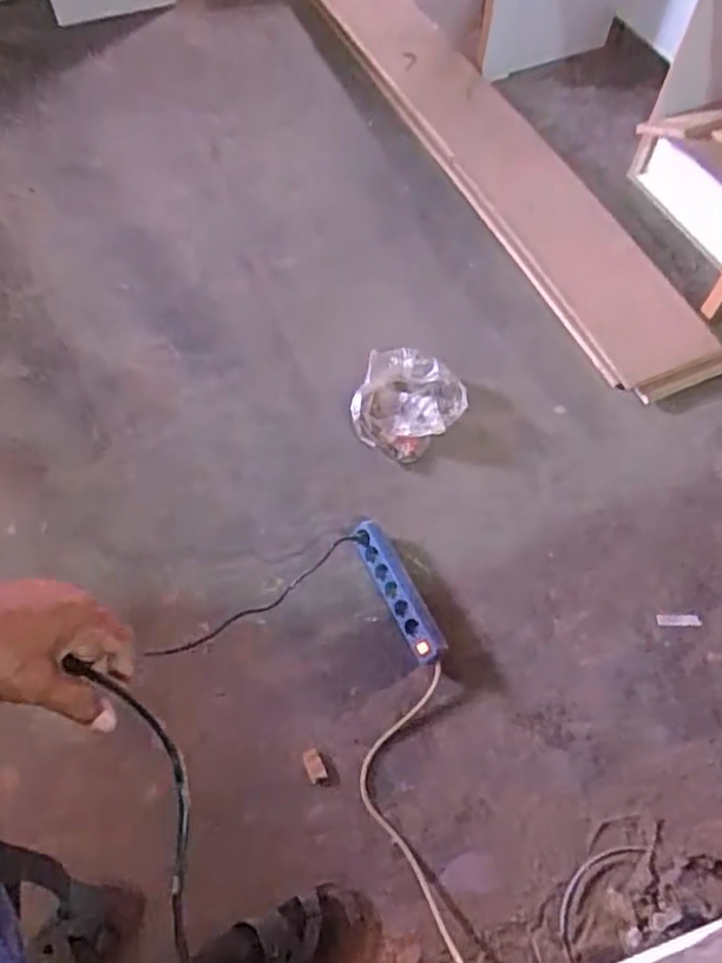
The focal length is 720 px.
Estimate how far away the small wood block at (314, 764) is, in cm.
126.5
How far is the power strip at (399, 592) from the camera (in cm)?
139.1
